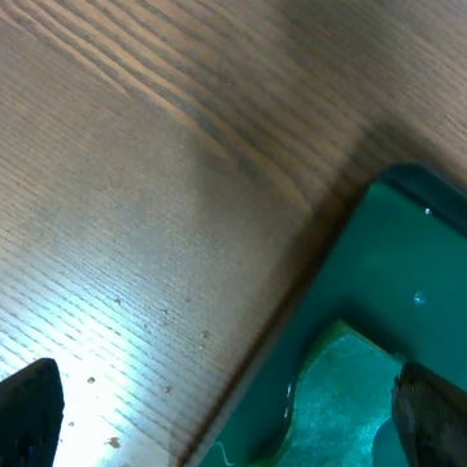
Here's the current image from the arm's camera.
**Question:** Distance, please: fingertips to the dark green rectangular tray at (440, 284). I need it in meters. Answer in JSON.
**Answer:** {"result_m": 0.238}

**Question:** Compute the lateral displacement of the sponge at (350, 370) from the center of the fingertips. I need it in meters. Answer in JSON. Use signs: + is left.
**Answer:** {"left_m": -0.073}

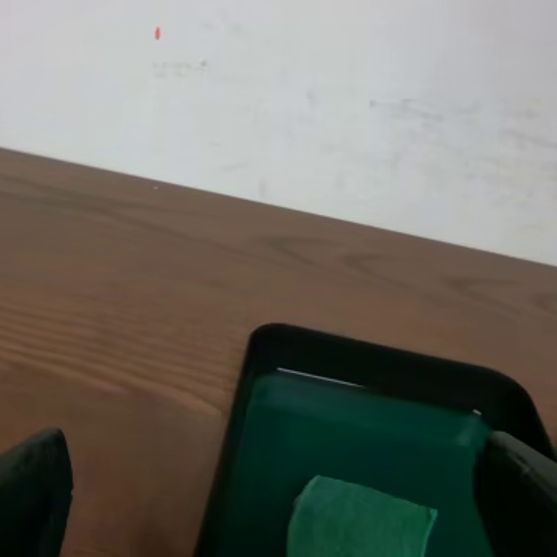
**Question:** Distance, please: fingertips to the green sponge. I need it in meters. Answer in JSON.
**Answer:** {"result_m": 0.167}

